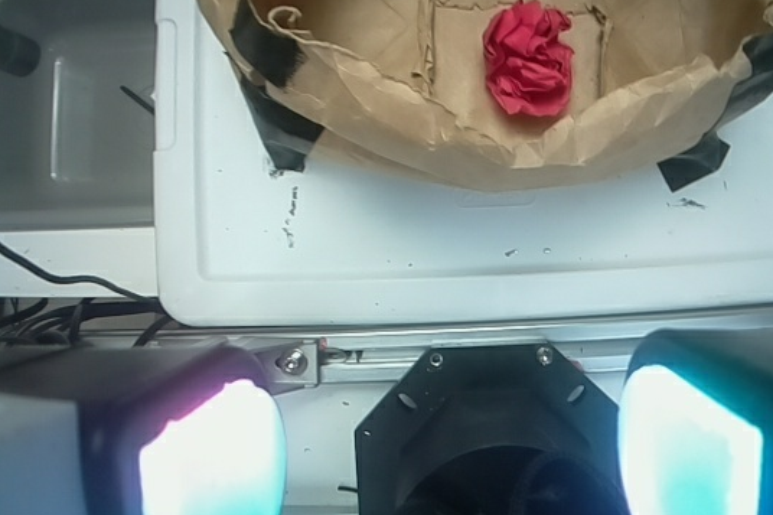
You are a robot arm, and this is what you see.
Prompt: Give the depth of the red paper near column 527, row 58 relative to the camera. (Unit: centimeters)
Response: 24.7 cm

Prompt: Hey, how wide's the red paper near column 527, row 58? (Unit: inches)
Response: 2.0 in

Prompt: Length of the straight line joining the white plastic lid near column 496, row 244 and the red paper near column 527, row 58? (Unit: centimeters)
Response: 10.7 cm

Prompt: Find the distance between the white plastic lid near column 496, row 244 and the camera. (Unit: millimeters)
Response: 284 mm

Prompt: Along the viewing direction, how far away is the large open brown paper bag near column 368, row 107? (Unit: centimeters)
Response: 16.9 cm

